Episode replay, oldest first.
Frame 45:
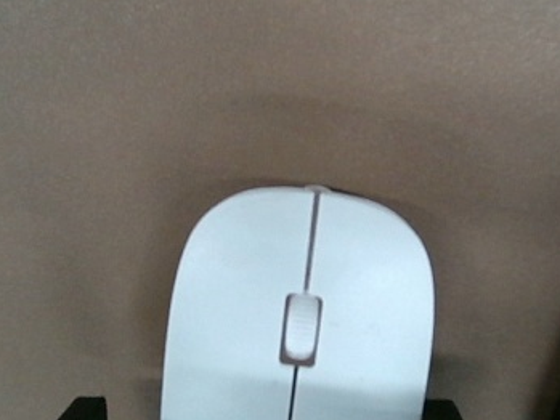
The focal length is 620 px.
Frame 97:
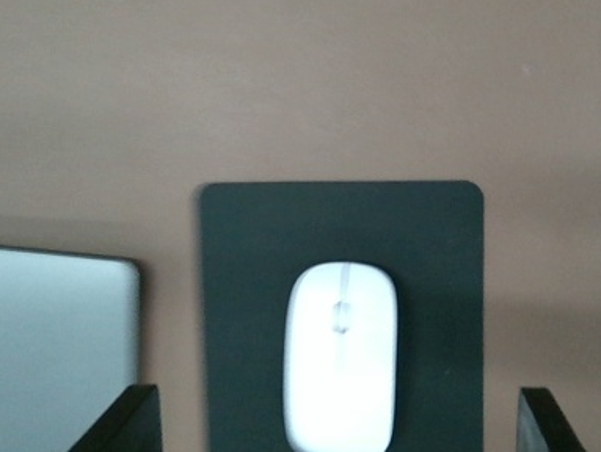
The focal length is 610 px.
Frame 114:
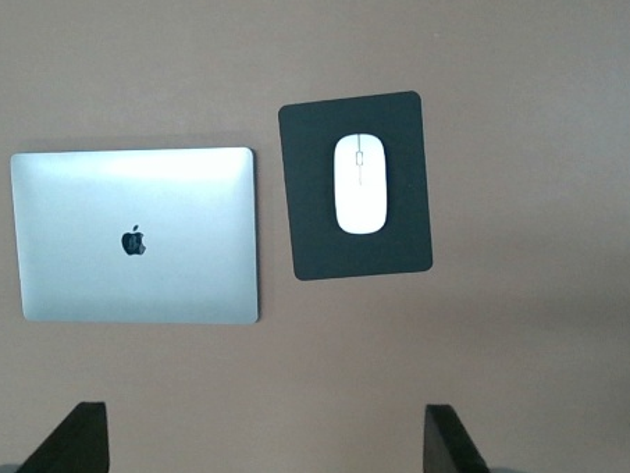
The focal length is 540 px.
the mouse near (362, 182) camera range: 0.614 m.
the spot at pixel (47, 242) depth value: 0.659 m.
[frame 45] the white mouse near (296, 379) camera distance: 0.130 m.
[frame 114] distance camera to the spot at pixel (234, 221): 0.637 m.
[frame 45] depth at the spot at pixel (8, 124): 0.140 m.
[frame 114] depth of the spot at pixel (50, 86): 0.639 m.
